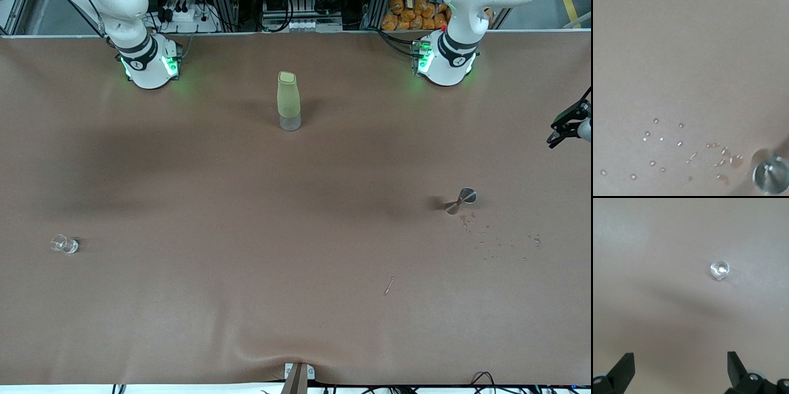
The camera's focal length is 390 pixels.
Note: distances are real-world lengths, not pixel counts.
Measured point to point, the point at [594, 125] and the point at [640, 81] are 4 in apart.
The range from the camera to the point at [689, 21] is 24 in.
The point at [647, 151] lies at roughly 24 in from the camera.
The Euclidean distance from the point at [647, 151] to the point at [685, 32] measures 7 in.
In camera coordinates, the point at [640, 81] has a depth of 24 in.
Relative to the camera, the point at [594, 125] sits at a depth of 24 in.
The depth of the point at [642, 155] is 24 in.
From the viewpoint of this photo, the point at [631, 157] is 24 in away.
